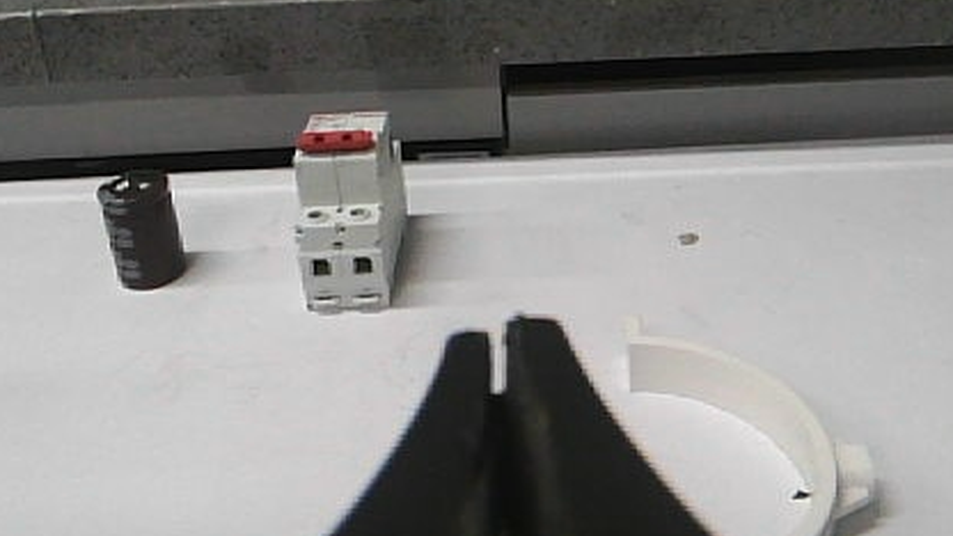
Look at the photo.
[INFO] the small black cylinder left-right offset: 15.9 cm left.
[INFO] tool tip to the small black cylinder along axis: 34.1 cm.
